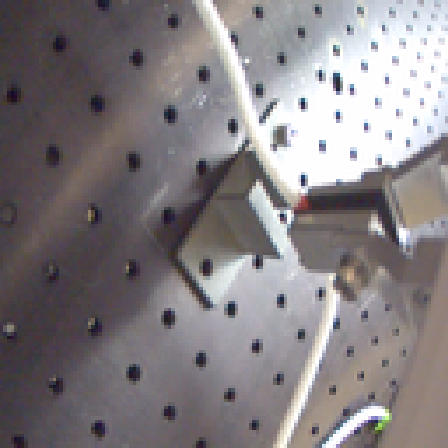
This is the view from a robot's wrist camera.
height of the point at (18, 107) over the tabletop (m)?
0.000

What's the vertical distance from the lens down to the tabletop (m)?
0.149

